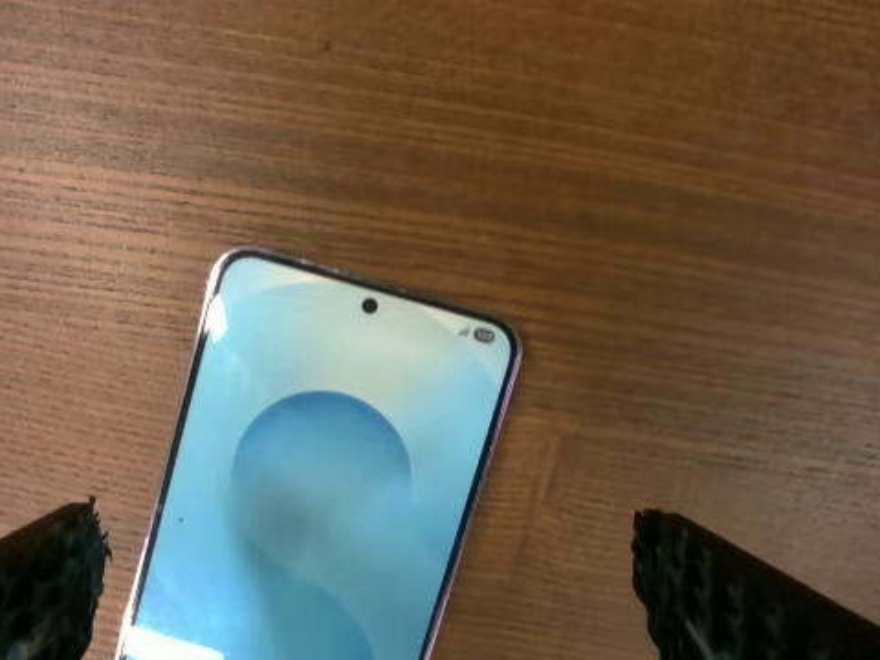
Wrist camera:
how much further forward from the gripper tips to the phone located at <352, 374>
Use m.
0.046
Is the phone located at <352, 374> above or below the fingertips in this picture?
above
